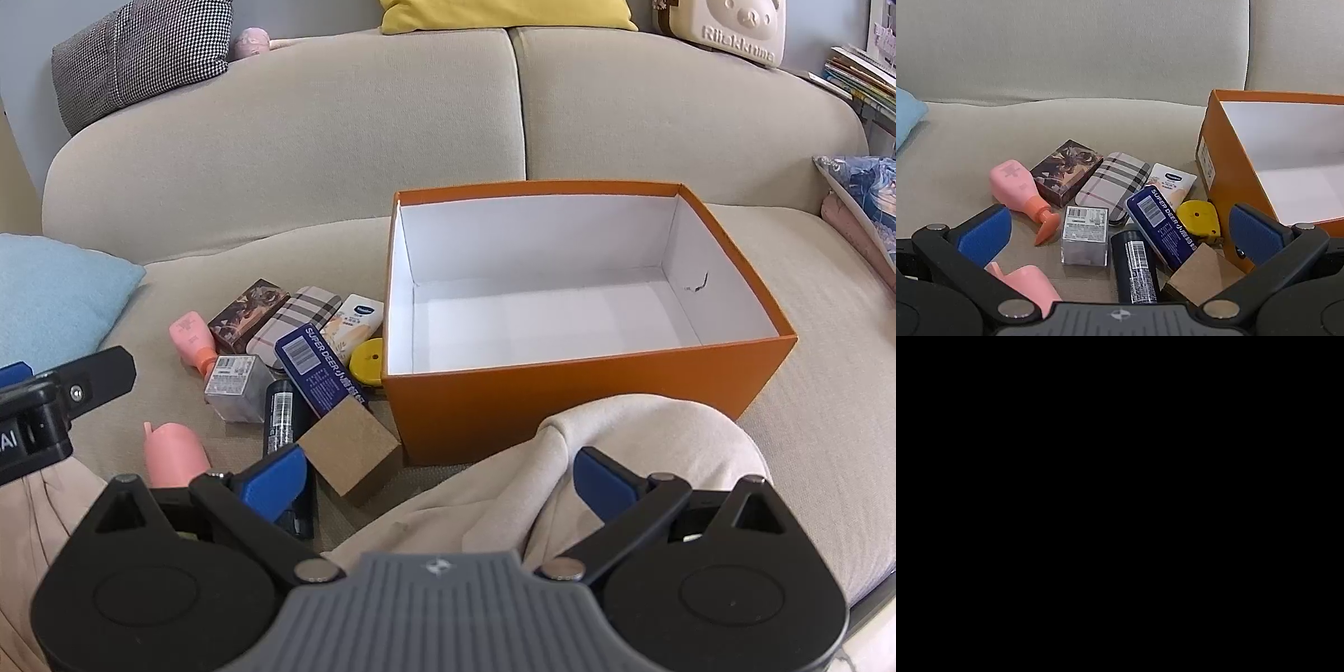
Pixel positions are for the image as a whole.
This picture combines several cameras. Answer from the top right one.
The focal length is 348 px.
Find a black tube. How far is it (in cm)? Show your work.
Location: (1135, 268)
Endpoints: (1114, 270), (1156, 264)
Span in the image = sqrt((1156 - 1114)^2 + (270 - 264)^2) = 42 px
True span: about 3.6 cm
Depth = focal length * true span / span in the image = 348 * 3.6 / 42 = 29.8 cm
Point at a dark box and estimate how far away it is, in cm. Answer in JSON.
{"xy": [1067, 169], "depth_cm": 40.8}
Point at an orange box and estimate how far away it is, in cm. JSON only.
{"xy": [1324, 158], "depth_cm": 49.7}
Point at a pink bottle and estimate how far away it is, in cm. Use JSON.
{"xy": [1020, 191], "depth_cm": 35.2}
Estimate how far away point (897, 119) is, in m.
0.45
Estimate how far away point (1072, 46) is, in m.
0.61
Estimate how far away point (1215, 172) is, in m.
0.39
